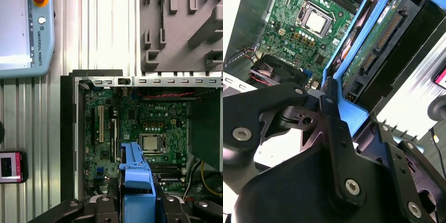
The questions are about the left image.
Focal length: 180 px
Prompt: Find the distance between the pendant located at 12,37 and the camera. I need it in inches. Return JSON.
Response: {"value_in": 17.6}

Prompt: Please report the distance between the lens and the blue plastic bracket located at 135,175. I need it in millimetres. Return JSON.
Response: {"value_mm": 127}

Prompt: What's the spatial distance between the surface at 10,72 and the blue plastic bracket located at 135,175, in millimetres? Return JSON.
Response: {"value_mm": 423}

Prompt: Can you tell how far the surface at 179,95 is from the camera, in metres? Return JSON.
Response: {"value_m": 0.289}

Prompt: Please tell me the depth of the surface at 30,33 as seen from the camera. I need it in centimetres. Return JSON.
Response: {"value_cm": 43.8}

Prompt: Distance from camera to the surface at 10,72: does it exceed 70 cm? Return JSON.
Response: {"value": false}

